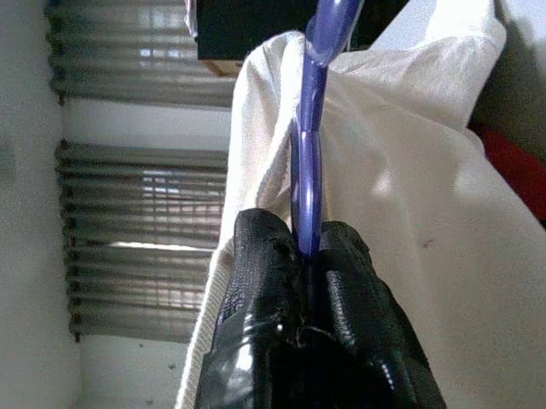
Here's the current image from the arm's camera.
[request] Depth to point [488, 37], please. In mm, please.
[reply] 245 millimeters.
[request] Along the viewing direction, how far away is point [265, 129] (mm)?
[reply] 153 millimeters.
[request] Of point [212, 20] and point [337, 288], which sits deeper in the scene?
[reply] Point [212, 20].
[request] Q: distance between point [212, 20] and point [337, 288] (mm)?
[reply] 898 millimeters.
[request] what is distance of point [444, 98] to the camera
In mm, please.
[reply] 224 millimeters.
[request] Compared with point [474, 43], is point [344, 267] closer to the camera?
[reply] Yes.
